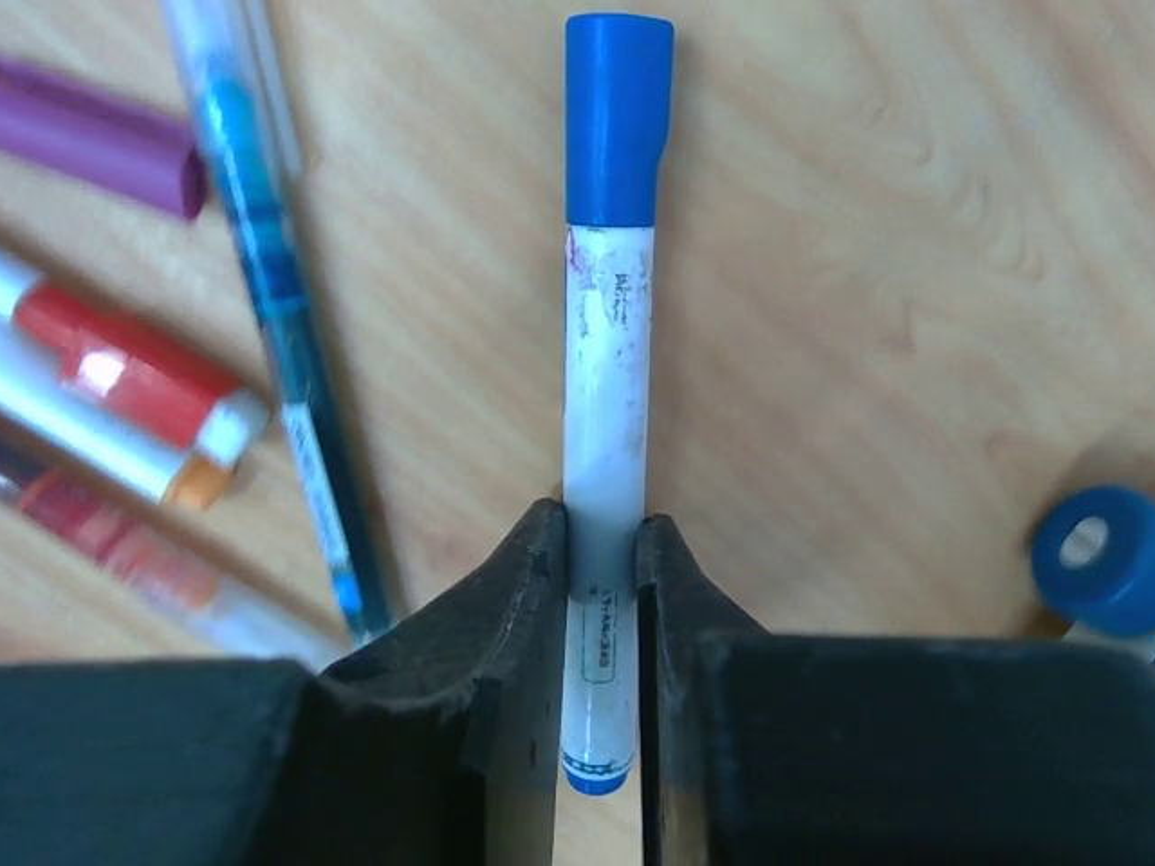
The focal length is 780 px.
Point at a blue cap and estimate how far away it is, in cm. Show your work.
Position in the image: (618, 44)
Endpoints: (567, 119), (668, 119)
Size in pixels = 668 − 567 = 101 px
Actual size ≈ 1.5 cm
Depth = focal length × actual size ÷ size in pixels = 780 × 1.5 ÷ 101 = 11.6 cm
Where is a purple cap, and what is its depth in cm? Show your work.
Position in the image: (8, 103)
Endpoints: (39, 163), (71, 78)
Size in pixels = √((71 − 39)² + (163 − 78)²) = 91 px
Actual size ≈ 1.4 cm
Depth = focal length × actual size ÷ size in pixels = 780 × 1.4 ÷ 91 = 12.0 cm
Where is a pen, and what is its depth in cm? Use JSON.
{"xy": [230, 107], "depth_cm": 11.9}
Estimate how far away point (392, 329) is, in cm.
13.8
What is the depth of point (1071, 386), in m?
0.150
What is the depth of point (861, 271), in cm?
14.1
